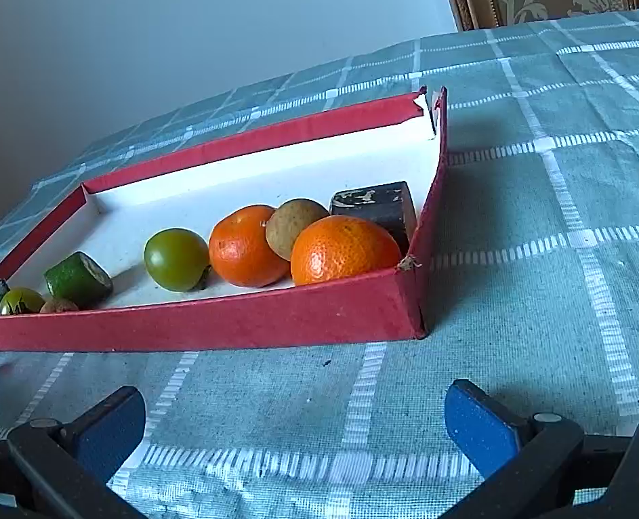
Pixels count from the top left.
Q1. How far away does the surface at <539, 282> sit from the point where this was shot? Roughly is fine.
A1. Around 19 centimeters

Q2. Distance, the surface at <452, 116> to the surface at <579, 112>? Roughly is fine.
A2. Around 10 centimeters

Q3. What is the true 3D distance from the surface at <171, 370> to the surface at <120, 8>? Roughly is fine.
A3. Around 83 centimeters

